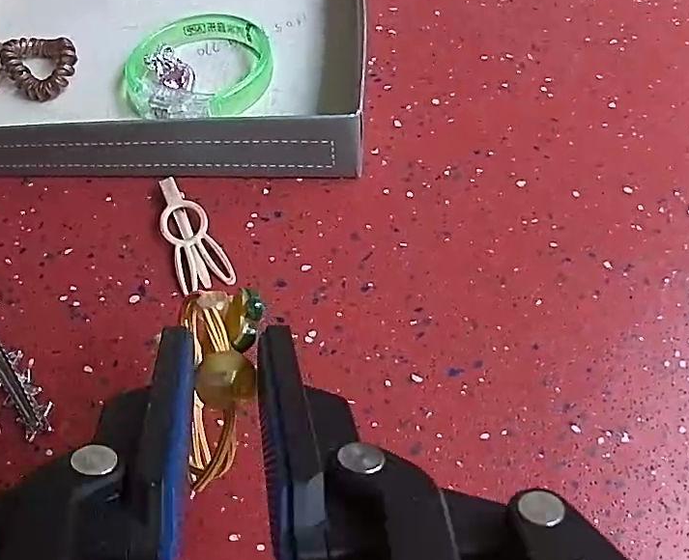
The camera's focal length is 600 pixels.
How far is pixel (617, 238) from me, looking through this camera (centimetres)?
23.2 centimetres.
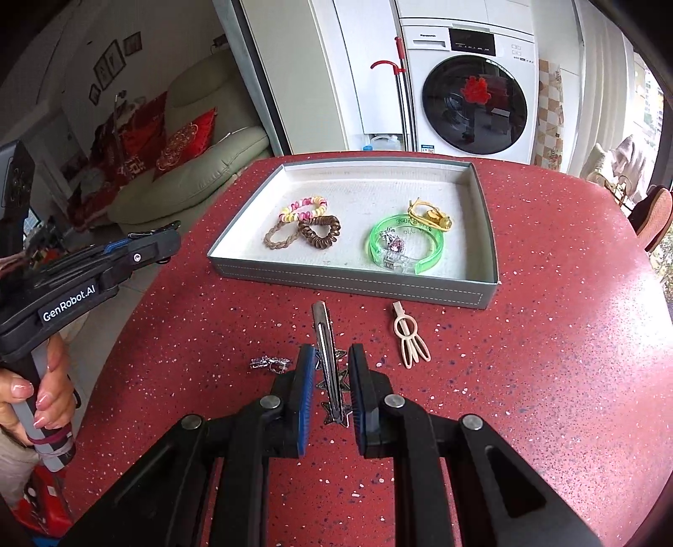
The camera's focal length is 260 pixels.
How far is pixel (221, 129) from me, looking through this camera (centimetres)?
114.5 centimetres.
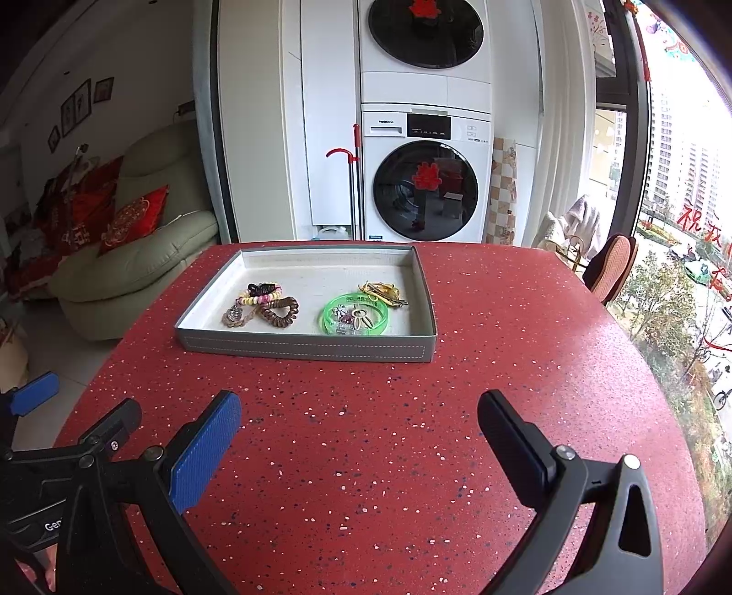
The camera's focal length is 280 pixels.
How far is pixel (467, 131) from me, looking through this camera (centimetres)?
99.1 centimetres.
